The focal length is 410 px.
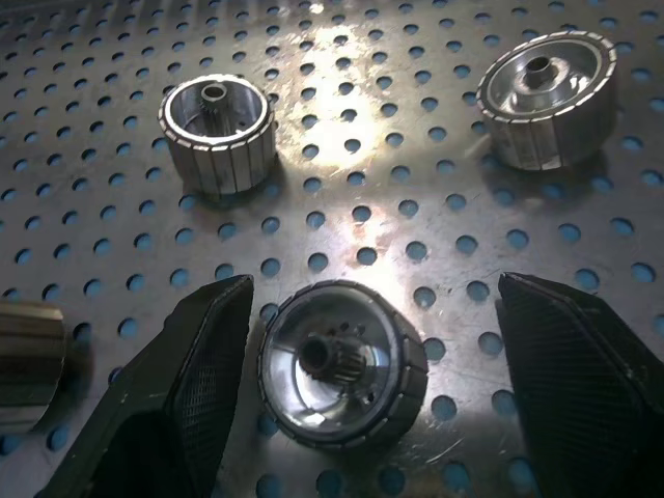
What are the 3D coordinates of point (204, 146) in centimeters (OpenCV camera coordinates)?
(-3.7, -3.2, 12.2)

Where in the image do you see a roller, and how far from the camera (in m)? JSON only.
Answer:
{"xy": [340, 363], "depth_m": 0.090}

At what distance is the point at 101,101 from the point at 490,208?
171 mm

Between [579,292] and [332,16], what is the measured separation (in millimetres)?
166

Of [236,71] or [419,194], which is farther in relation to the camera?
[236,71]

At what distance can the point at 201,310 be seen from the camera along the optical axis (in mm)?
79

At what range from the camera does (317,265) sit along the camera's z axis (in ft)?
0.421

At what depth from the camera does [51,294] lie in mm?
135

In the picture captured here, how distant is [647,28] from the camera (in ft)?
0.507

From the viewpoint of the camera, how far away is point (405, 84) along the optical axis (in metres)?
0.161

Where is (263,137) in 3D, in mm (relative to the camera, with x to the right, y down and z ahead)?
(-21, -36, 129)

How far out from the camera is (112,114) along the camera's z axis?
0.577 ft

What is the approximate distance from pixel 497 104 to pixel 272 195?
78 millimetres

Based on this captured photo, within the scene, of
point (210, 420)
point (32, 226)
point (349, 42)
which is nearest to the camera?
point (210, 420)

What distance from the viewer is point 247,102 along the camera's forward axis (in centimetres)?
13.7

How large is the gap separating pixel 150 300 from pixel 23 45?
17.9cm

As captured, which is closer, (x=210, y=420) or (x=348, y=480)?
(x=210, y=420)

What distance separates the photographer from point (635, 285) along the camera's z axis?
4.32 inches
